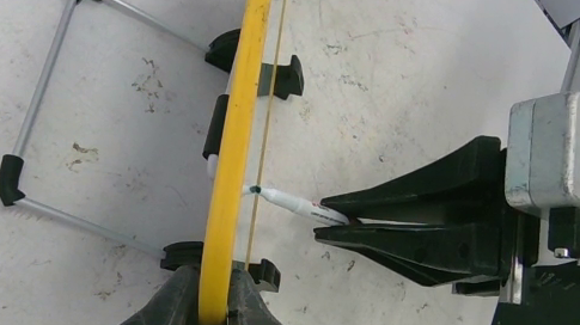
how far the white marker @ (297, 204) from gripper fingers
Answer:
16.2cm.
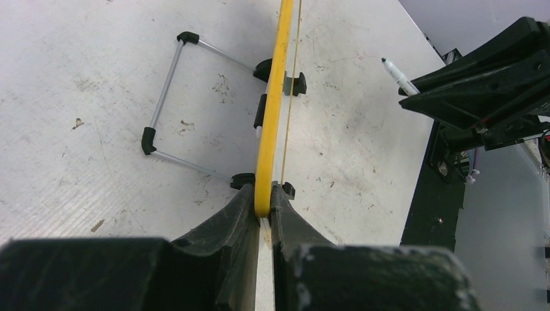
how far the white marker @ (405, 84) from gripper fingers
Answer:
22.1cm.
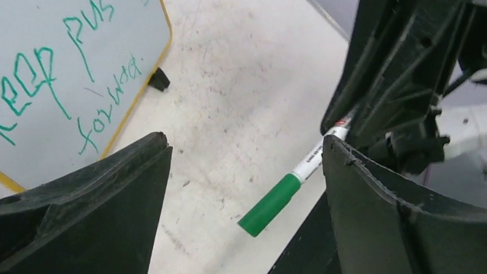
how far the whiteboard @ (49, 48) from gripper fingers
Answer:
23.4cm.
